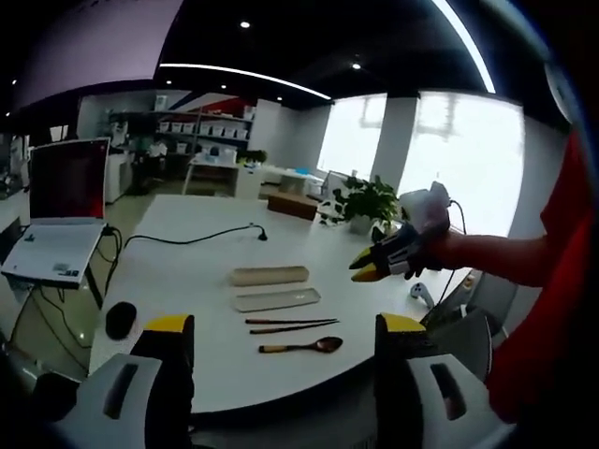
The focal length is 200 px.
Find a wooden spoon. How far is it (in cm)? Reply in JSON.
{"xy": [304, 347], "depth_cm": 36.1}
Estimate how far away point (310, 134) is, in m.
5.190
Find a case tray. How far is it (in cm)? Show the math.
Pixel: (270, 275)
Endpoints: (228, 277), (308, 274)
Span in pixels = √((308 − 228)² + (277 − 274)²) = 80 px
True span ≈ 24.1 cm
Distance from the camera = focal length × true span ÷ span in pixels = 200 × 24.1 ÷ 80 = 60.2 cm
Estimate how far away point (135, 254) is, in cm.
47.6
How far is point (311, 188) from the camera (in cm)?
362.6
